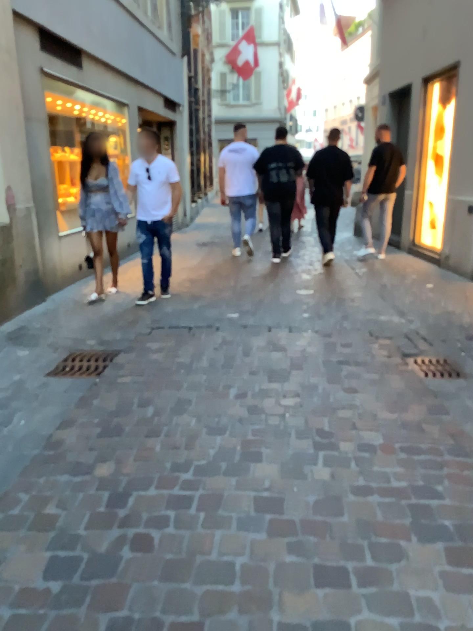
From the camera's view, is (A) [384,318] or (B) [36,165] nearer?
(A) [384,318]

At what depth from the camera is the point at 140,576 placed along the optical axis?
1.62m

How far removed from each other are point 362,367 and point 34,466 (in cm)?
206

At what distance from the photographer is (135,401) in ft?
9.55

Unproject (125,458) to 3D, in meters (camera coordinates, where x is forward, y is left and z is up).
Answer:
(2.31, 0.49, -0.67)

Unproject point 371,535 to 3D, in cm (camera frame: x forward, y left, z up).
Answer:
(179, -47, -78)

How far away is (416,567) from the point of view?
5.39 feet

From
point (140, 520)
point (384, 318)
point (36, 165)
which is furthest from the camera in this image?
point (36, 165)

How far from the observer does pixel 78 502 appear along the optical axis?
2.01 meters

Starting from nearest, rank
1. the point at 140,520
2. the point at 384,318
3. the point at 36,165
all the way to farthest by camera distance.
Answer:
the point at 140,520, the point at 384,318, the point at 36,165

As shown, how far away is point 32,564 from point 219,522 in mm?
633

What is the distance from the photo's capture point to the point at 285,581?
1.59 metres

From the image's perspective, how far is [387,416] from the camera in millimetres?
2680

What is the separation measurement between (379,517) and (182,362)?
1.88 metres

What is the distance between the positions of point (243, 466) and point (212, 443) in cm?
25

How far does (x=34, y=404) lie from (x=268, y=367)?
4.70 feet

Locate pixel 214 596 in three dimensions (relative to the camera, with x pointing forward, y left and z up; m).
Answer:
(1.54, 0.06, -0.86)

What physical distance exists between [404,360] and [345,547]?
2.00 m

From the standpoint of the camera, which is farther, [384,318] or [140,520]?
[384,318]

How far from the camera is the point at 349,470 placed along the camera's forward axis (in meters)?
2.17

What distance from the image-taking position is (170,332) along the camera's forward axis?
412 cm

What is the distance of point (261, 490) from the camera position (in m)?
2.04
